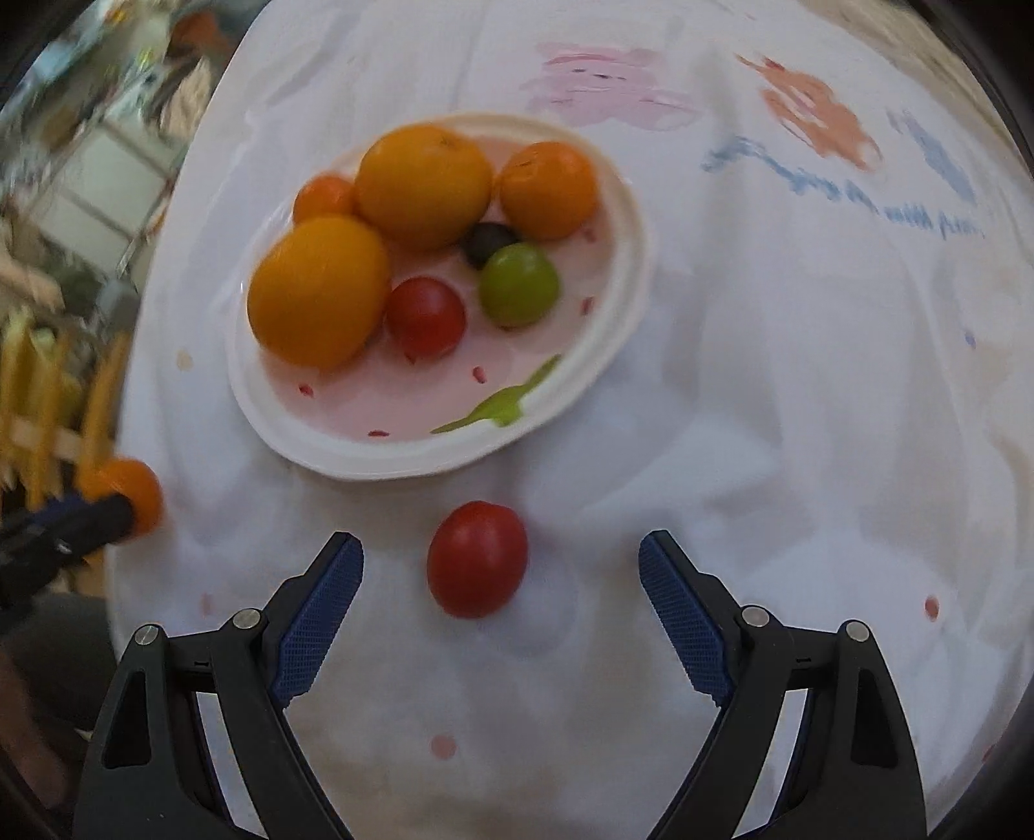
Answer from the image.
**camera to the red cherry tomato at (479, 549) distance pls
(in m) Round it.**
Its depth is about 0.12 metres.

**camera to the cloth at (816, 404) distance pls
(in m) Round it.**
Its depth is about 0.11 metres.

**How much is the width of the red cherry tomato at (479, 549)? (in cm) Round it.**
My estimate is 3 centimetres.

